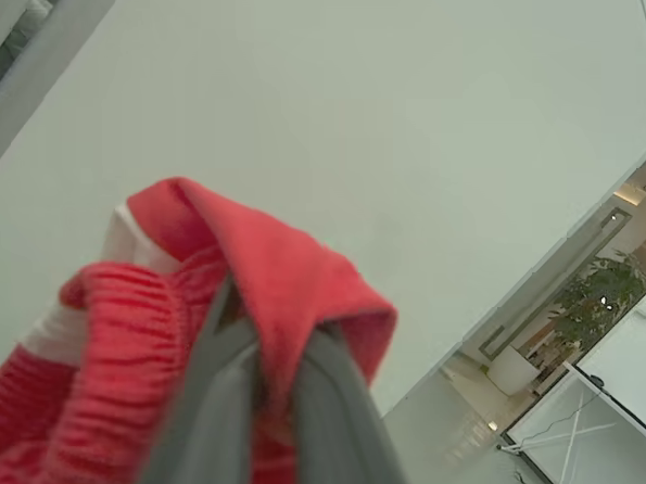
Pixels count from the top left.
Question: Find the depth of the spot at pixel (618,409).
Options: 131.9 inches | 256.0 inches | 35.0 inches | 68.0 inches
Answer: 131.9 inches

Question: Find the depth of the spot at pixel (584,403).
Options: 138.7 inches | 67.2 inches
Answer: 138.7 inches

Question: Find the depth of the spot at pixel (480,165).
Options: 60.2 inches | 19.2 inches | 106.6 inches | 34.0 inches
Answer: 34.0 inches

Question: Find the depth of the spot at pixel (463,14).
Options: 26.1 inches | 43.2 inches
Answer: 26.1 inches

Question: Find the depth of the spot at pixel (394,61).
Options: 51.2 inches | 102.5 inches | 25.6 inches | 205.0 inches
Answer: 25.6 inches

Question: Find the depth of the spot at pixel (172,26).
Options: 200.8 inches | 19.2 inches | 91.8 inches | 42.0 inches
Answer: 19.2 inches

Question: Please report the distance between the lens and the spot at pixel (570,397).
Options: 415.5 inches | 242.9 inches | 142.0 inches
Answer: 142.0 inches

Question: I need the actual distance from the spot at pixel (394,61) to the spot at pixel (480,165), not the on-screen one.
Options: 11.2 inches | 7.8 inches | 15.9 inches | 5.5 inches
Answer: 11.2 inches

